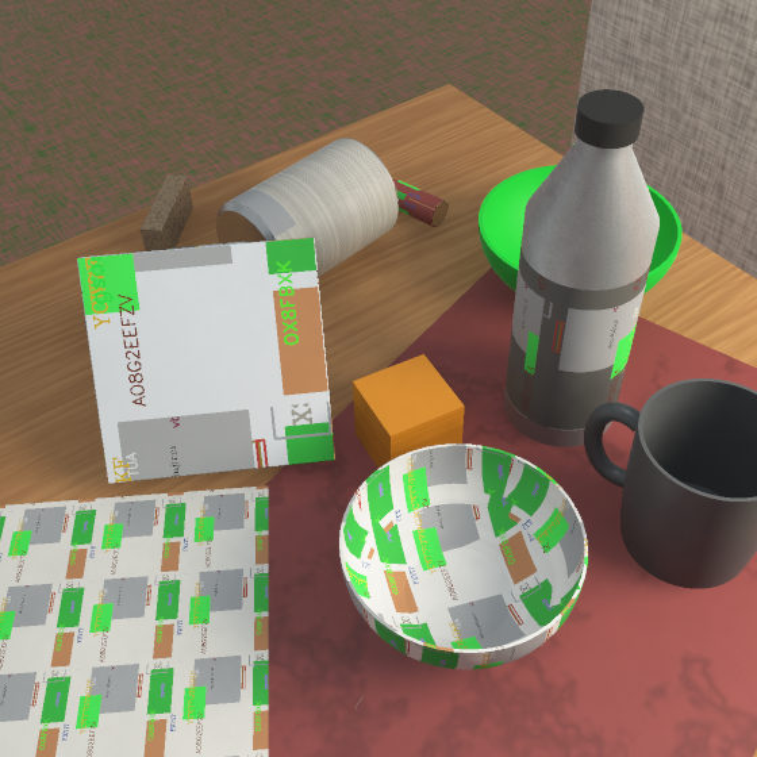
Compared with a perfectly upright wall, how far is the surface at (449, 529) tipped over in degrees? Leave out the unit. 56
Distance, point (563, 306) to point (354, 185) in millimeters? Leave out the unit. 209
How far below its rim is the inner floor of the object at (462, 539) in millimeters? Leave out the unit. 49
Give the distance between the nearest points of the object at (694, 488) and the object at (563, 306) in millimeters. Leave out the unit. 21
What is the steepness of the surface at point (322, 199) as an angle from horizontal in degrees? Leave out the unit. 36
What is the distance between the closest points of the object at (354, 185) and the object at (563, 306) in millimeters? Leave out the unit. 142
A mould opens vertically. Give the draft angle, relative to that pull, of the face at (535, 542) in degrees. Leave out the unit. 44
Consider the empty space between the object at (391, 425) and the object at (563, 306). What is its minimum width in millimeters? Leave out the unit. 41
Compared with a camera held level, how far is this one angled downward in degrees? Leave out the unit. 46
